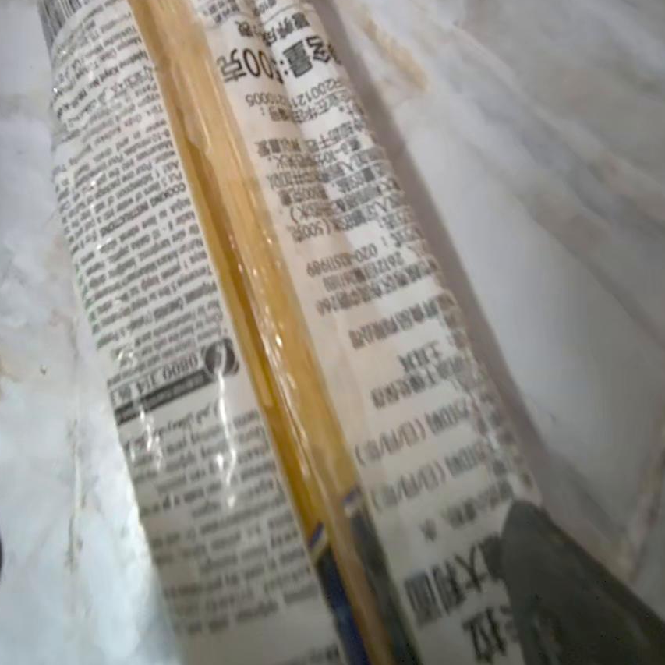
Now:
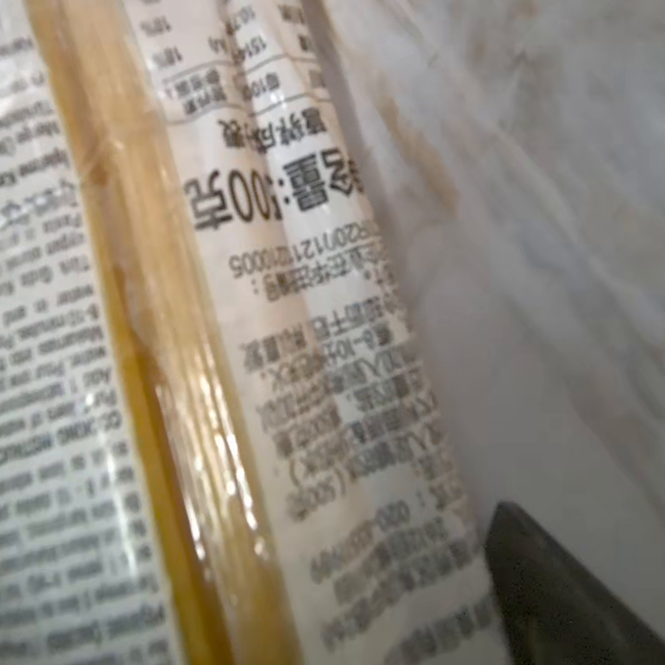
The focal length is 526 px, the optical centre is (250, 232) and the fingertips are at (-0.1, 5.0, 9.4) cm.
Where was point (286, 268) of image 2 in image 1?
[286, 107]
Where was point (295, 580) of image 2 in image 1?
[295, 270]
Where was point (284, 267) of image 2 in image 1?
[284, 106]
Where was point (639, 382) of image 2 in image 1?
[582, 191]
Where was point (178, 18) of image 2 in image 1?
out of view
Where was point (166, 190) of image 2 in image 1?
[205, 64]
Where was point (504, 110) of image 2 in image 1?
[458, 13]
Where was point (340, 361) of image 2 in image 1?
[326, 164]
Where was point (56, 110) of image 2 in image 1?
[138, 30]
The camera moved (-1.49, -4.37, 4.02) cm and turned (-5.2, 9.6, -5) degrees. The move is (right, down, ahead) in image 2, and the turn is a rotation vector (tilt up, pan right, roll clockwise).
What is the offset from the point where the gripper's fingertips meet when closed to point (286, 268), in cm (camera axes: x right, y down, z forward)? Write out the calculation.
Same point in image 1: (286, 107)
Lens distortion: small
Without the rotation = (286, 107) rotated by (5.2, -9.6, 5) degrees = (211, 55)
Shift in y = 55 - 268 = -213 px
Pixels from centre = 55 - 232 = -177 px
Depth = (focal length * move down - pixels from centre * move ahead) / shift = (526 * (-4.37) - (-177) * 4.02) / (-213) = (-2298.62 - (-711.54)) / (-213) = -1587.08 / (-213) = 7.5 cm
Right of the camera = (x - centre x) * depth / focal length = (286 - 250) * 7.5 / 526 = 0.5 cm
Down from the camera = (y - centre y) * depth / focal length = (268 - 232) * 7.5 / 526 = 0.5 cm
From the fingertips = (right, down, depth) - fingertips = (0.5, 0.5, 7.5) - (-0.1, 5.0, 9.4) = (0.6, -4.5, -1.9) cm
Is that point where the fingertips would close? no
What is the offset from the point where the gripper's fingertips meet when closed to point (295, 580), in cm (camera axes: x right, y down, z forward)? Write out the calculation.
Same point in image 1: (295, 270)
Lens distortion: small
Without the rotation = (295, 270) rotated by (5.2, -9.6, 5) degrees = (205, 222)
Shift in y = 222 - 580 = -358 px
Pixels from centre = 222 - 232 = -10 px
Depth = (focal length * move down - pixels from centre * move ahead) / shift = (526 * (-4.37) - (-10) * 4.02) / (-358) = (-2298.62 - (-40.2)) / (-358) = -2258.42 / (-358) = 6.3 cm
Right of the camera ≈ 0.5 cm
Down from the camera ≈ 3.9 cm
From the fingertips = (right, down, depth) - fingertips = (0.5, 3.9, 6.3) - (-0.1, 5.0, 9.4) = (0.6, -1.1, -3.1) cm
Is that point where the fingertips would close? no
